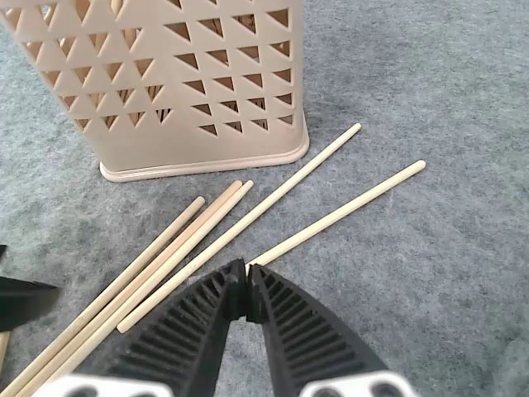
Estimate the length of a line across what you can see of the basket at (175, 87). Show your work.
Real size ≈ 13.6 cm
Edge pixels: (51, 90), (302, 90)
Size in pixels = 302 - 51 = 251 px
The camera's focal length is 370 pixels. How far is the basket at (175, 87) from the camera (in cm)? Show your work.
Depth = focal length × real size / size in pixels = 370 × 13.6 / 251 = 20.0 cm
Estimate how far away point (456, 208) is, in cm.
20.8
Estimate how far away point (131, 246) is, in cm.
21.2
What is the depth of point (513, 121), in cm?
25.1
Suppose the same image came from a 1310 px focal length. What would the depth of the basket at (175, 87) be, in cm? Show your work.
Depth = focal length × real size / size in pixels = 1310 × 13.6 / 251 = 71.0 cm
